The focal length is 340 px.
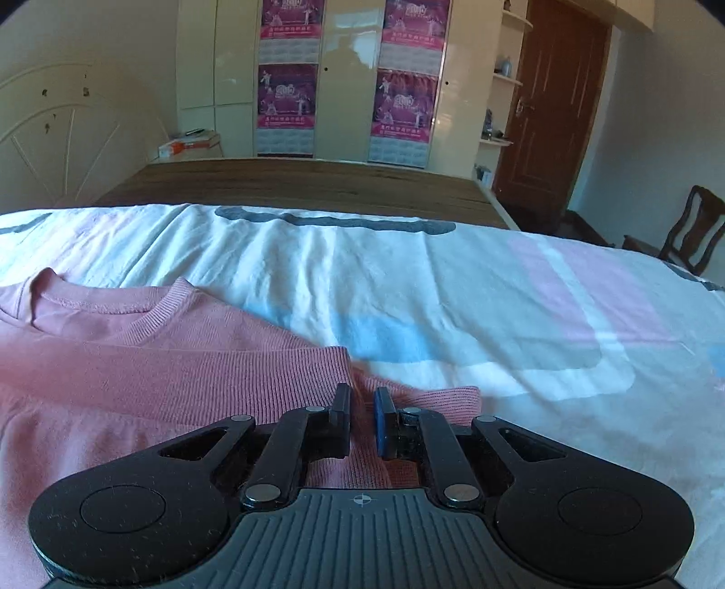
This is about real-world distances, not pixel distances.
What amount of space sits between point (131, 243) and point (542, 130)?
10.066ft

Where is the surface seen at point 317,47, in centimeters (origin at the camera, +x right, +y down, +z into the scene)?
(-27.6, -165.4, 160.8)

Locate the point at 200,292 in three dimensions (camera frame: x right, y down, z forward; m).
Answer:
(-0.107, -0.014, 0.206)

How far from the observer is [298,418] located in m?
0.087

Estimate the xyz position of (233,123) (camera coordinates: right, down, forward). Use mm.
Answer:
(-872, -1289, 1912)

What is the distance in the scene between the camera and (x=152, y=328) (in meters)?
0.184

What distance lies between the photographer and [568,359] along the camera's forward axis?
199 mm

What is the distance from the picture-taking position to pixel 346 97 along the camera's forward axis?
6.030 feet

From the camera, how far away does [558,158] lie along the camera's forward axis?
95.89 inches

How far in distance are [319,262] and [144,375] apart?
0.155 m

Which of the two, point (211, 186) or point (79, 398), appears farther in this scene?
point (211, 186)

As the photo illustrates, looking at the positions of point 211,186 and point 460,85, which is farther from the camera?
point 460,85

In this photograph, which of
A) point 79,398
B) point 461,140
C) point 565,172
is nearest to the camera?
point 79,398

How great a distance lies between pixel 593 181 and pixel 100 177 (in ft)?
12.074

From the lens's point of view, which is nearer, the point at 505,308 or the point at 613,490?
the point at 613,490

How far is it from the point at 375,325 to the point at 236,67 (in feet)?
7.582

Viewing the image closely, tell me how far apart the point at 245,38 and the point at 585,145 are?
2.902 m

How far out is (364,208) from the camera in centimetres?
121.1

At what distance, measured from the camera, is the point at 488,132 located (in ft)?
7.210

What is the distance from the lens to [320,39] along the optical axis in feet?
5.157

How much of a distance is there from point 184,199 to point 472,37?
195.1 centimetres

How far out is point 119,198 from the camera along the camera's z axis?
1.226 m

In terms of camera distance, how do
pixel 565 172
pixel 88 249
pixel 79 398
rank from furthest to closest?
pixel 565 172, pixel 88 249, pixel 79 398
